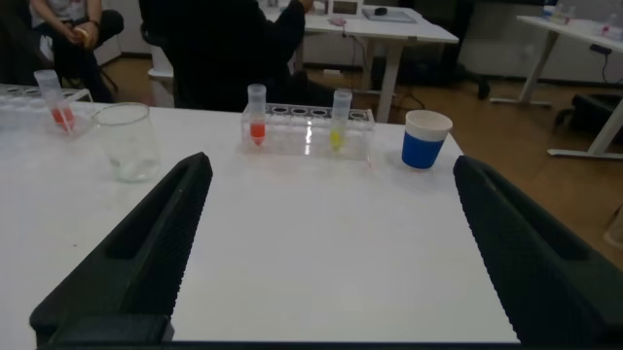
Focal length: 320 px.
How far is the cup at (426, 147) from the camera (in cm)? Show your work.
Actual span ≈ 10.2 cm
Endpoints: (424, 168), (430, 111)
Apparent span = √((430 − 424)² + (168 − 111)²) = 57 px
Distance from the camera = focal length × actual span / apparent span = 320 × 10.2 / 57 = 57.3 cm
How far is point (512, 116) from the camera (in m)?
2.590
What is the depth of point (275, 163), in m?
0.576
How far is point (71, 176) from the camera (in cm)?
51.1
